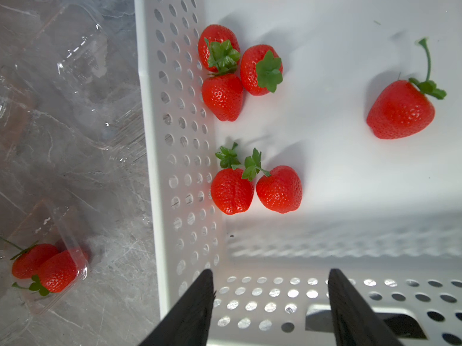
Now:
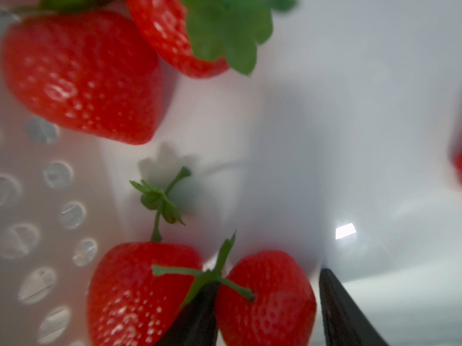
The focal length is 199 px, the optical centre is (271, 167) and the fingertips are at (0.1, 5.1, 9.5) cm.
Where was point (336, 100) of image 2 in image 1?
[311, 102]
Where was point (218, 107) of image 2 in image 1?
[262, 107]
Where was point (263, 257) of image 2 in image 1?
[277, 167]
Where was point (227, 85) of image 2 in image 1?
[266, 99]
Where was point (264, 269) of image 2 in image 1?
[276, 168]
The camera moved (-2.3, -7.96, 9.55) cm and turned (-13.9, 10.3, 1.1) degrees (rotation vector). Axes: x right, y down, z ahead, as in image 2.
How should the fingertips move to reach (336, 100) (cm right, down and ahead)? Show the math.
Same point in image 1: (311, 102)
Lens distortion: small
Without the rotation = (311, 102) rotated by (13.9, -10.3, -1.1) degrees = (275, 44)
Shift in x = 275 - 336 = -61 px
Pixels from centre = 275 - 271 = 4 px
Depth = (focal length * move right - pixels from centre * move ahead) / shift = (199 * (-2.3) - 4 * 9.55) / (-61) = (-457.7 - 38.2) / (-61) = -495.9 / (-61) = 8.1 cm
Right of the camera = (x - centre x) * depth / focal length = (336 - 271) * 8.1 / 199 = 2.6 cm
Down from the camera = (y - centre y) * depth / focal length = (100 - 167) * 8.1 / 199 = -2.7 cm
Offset = (right, down, depth) - fingertips = (2.6, -2.7, 8.1) - (0.1, 5.1, 9.5) = (2.5, -7.8, -1.4) cm
Between the fingers? no
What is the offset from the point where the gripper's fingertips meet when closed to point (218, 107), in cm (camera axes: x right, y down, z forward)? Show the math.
Same point in image 1: (262, 107)
Lens distortion: small, but non-square pixels can throw off triangulation
Depth ~ 8.3 cm
Right of the camera ~ -2.2 cm
Down from the camera ~ -2.3 cm
Offset = (right, down, depth) - fingertips = (-2.2, -2.3, 8.3) - (0.1, 5.1, 9.5) = (-2.3, -7.4, -1.2) cm
Between the fingers? no
